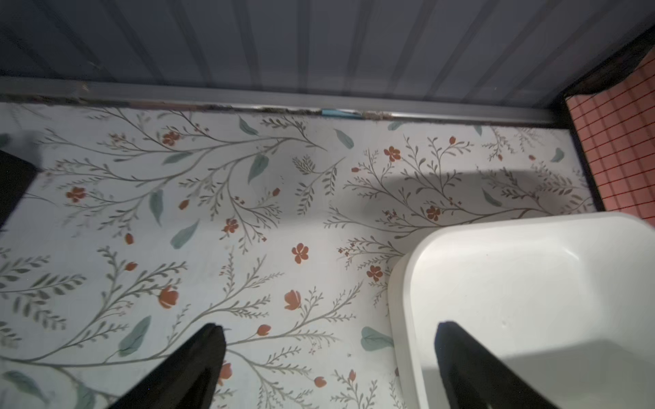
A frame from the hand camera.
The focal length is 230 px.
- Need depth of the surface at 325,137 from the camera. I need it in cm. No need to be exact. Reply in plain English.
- That's 26 cm.
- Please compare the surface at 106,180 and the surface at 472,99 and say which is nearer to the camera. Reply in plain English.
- The surface at 106,180 is in front.
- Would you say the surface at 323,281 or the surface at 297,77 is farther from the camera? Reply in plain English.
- The surface at 297,77 lies farther out.
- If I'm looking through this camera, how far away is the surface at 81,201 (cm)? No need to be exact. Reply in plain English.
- Around 21 cm.
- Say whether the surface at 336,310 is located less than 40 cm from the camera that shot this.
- yes
